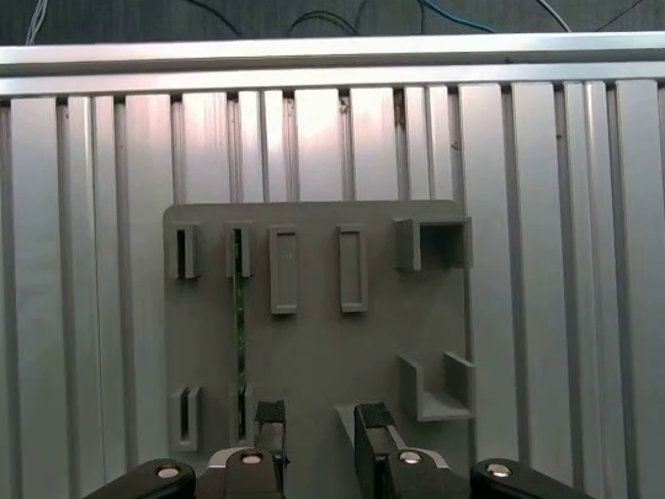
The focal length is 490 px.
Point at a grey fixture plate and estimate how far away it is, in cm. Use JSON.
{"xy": [350, 314], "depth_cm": 33.7}
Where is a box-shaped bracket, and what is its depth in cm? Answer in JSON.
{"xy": [455, 402], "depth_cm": 31.6}
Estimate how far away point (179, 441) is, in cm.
30.8
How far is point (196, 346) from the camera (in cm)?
33.2
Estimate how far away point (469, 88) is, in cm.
35.2
